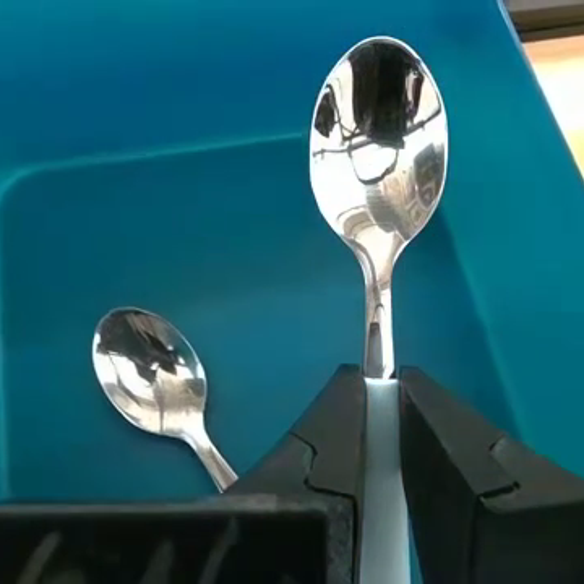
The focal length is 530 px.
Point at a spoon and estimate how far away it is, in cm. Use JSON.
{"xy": [150, 370], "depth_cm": 16.2}
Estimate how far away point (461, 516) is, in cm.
6.3
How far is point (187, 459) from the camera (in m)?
0.17
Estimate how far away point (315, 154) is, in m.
0.11
